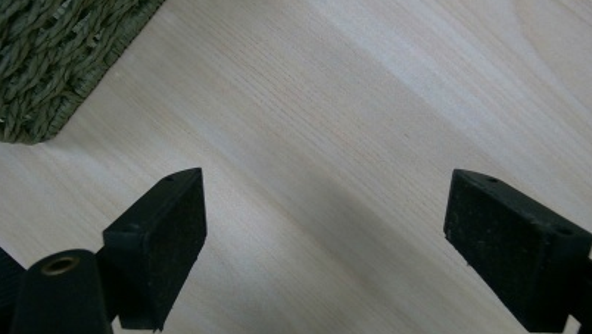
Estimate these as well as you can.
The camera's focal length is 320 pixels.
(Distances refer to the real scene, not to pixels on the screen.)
**Question:** Measure the spot at pixel 323,24 to the spot at pixel 128,111, straight line. Roughly is fine. Don't use digits.
**Answer:** Four inches

**Question:** How far would I have to move to get from the spot at pixel 492,218 to the spot at pixel 223,87 in a straight line? Roughly is fine. Don't use digits.
**Answer:** Five inches

**Question:** Which of the spot at pixel 55,112 or the spot at pixel 492,218 is the shorter distance from the camera?
**Answer:** The spot at pixel 492,218

